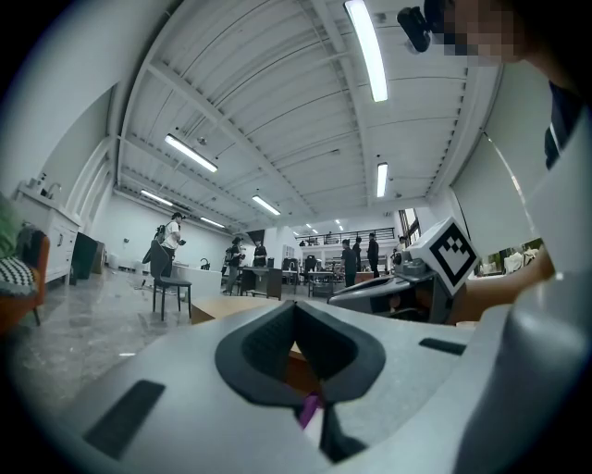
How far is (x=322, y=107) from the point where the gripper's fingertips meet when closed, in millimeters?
2475

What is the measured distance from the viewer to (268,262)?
439.9 centimetres

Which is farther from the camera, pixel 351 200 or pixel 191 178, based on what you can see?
pixel 351 200

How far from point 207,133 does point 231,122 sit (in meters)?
0.454

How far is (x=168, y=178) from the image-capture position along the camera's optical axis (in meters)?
3.043

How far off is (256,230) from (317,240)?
226.7 centimetres

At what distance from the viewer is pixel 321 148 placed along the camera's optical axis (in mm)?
2378

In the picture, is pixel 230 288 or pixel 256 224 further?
pixel 256 224

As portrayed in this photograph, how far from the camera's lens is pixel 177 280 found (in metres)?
1.293

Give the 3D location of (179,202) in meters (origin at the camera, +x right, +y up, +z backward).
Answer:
(-3.876, 1.090, -3.910)

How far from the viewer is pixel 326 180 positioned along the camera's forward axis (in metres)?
3.269

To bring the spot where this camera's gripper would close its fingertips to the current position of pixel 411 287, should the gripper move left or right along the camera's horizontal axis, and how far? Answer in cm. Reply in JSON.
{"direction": "right", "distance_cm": 12.3}

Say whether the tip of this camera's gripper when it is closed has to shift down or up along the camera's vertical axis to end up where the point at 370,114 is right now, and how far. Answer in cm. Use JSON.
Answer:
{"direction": "up", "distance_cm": 189.3}

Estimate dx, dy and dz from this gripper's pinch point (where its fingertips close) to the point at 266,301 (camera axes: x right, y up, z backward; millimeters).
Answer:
(-182, -375, -723)

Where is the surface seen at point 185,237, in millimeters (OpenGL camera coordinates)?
(-3761, -109, -4129)

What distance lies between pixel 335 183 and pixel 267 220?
2691 mm

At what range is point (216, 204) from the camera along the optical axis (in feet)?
14.641

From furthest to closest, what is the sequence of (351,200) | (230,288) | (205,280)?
(351,200) > (230,288) > (205,280)

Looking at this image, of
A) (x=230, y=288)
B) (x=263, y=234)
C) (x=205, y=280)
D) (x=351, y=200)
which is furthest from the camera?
(x=263, y=234)

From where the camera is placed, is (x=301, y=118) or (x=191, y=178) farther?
(x=191, y=178)

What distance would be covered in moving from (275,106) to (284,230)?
3.680 m

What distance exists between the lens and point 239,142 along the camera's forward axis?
6.710 feet

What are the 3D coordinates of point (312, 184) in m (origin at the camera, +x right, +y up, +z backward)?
(0.467, 1.292, -3.497)

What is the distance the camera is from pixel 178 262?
3821mm

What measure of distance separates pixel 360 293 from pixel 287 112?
249.9cm

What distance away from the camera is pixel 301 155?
102.16 inches

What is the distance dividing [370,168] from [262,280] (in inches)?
128.22
